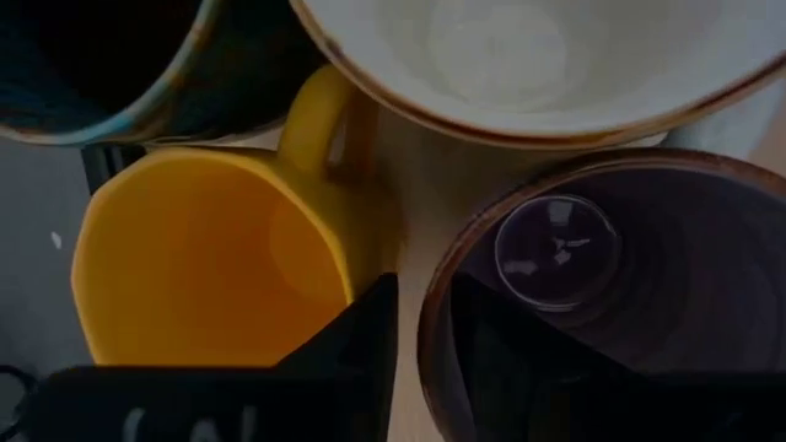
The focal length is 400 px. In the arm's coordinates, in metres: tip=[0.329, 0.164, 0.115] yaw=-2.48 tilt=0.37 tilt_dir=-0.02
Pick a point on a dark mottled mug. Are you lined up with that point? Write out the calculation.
Dark mottled mug: at (127, 71)
Spot straight below the gripper: (432, 293)
Gap right in the image ≈ -0.096 m
Gap up in the image ≈ 0.066 m
Image right, in the arm's axes = (cos(yaw), sin(yaw)) = (cos(-2.48), sin(-2.48)) = (-0.789, -0.614)
Image up, in the arm's axes = (-sin(yaw), cos(yaw)) = (0.614, -0.789)
Move = gap right × image right + gap up × image up = -0.096 × (-0.789, -0.614) + 0.066 × (0.614, -0.789) = (0.116, 0.007) m
Goal = tip + move = (0.329, 0.164) + (0.116, 0.007) = (0.445, 0.171) m
Length of the move = √(0.116² + 0.007²) = 0.116 m
Lined up (within 0.02 m)? 0.116 ≥ 0.02, so no
